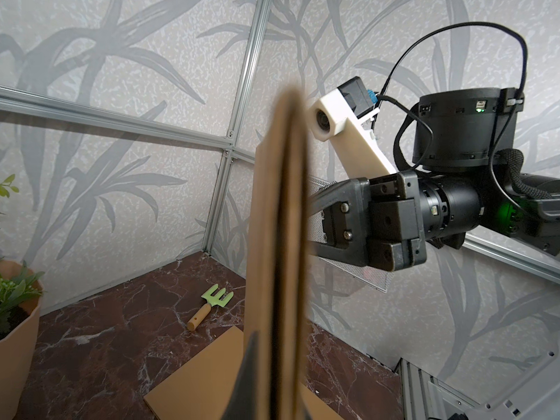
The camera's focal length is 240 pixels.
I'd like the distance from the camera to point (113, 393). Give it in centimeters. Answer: 37.6 centimeters
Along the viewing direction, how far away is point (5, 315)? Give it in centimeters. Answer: 27.9 centimeters
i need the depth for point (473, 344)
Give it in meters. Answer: 0.630 meters
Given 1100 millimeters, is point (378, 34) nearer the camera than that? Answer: yes
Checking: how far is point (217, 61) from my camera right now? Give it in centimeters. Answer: 67.3 centimeters
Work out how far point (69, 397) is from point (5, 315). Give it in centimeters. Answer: 16.8 centimeters
